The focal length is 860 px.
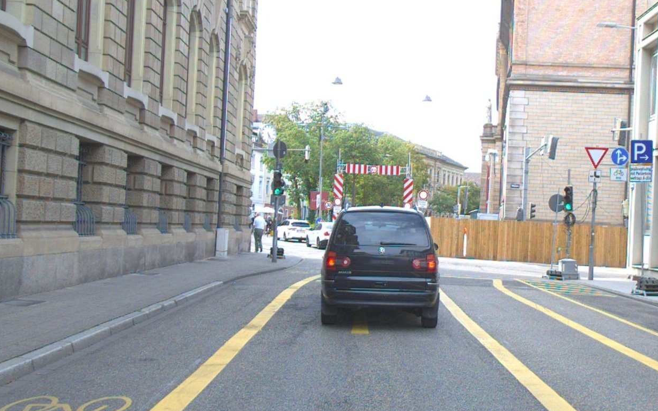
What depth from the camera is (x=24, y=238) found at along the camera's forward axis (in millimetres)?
13803

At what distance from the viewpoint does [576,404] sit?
24.4 feet

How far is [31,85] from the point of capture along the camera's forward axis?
13706mm

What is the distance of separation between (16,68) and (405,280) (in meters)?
7.00

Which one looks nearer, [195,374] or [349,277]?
[195,374]

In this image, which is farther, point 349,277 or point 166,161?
point 166,161

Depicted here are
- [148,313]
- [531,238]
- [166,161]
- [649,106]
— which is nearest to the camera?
[148,313]

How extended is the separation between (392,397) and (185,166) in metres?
19.0

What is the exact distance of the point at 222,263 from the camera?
26.8m

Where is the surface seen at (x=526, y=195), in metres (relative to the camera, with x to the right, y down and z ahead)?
(10.87, -0.52, 46.83)

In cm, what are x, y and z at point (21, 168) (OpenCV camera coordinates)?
(-487, -56, 1387)

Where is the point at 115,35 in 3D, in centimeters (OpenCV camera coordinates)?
(-453, -343, 1857)

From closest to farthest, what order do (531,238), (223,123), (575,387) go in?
(575,387), (223,123), (531,238)

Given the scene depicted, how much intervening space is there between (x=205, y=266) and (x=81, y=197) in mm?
7332

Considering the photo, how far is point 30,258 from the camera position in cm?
1398

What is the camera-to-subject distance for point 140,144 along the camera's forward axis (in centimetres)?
2060

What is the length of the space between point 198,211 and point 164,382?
2029 centimetres

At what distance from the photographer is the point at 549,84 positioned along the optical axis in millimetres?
48419

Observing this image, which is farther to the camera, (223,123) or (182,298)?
(223,123)

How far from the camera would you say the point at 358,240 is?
1206 cm

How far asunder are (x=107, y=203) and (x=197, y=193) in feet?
31.2

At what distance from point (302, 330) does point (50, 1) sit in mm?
7193

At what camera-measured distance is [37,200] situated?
1451cm
